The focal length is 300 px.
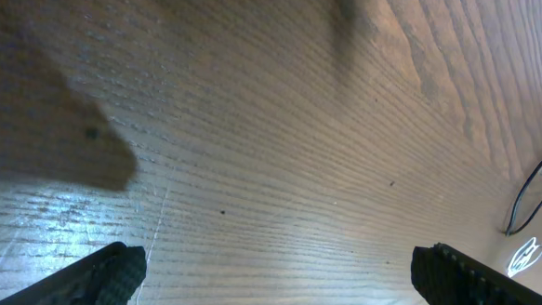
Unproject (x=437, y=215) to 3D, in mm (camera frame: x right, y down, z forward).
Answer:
(162, 61, 288)

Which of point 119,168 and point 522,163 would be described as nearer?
point 119,168

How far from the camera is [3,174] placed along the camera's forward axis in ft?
0.291

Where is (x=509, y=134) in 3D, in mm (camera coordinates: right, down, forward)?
(244, -19, 299)

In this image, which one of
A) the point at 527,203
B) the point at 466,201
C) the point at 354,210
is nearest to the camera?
the point at 354,210

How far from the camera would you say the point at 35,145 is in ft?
0.294

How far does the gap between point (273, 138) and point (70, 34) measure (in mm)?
81

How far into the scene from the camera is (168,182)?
0.388ft

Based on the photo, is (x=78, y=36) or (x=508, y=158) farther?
(x=508, y=158)

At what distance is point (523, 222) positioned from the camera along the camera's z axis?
0.553 metres

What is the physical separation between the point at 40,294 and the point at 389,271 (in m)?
0.287

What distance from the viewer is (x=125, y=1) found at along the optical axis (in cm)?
8.6

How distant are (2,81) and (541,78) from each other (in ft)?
1.268

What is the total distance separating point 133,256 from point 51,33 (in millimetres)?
65

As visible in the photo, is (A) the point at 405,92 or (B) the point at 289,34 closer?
(B) the point at 289,34

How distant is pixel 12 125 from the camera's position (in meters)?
0.085

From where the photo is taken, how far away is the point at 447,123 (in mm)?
216

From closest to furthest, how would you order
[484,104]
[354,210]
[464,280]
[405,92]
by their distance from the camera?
[464,280] < [405,92] < [354,210] < [484,104]

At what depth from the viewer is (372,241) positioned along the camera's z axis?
0.235 meters

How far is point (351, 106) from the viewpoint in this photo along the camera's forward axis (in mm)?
154

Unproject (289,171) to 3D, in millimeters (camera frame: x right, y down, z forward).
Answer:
(9, 10, 151)

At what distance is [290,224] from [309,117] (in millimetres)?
64

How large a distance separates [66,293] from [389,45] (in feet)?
0.517
